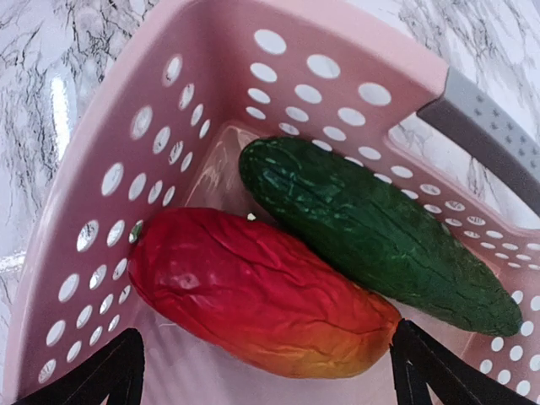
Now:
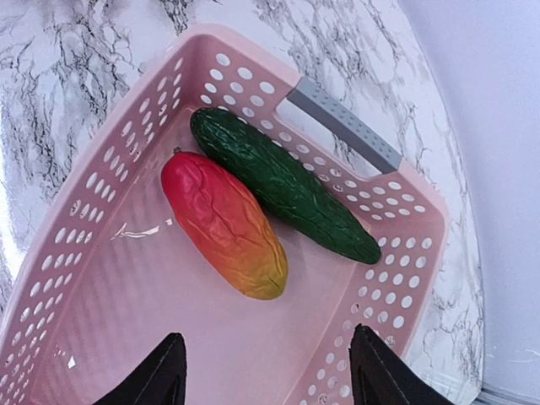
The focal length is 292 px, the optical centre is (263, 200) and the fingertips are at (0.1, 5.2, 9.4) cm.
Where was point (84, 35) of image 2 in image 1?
[104, 9]
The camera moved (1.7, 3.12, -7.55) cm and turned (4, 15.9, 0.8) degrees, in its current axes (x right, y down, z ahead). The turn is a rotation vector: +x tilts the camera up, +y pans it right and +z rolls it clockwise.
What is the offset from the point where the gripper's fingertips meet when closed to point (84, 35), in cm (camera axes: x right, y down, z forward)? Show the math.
Same point in image 1: (104, 9)
Lens distortion: too large to triangulate
Depth by eye: about 18.3 cm
Right of the camera: about -14.8 cm
Down from the camera: about -13.6 cm
Offset = (right, down, depth) - fingertips = (-14.8, -13.6, 18.3) - (0.1, 5.2, 9.4) = (-14.9, -18.8, 8.9) cm
Between the fingers? no
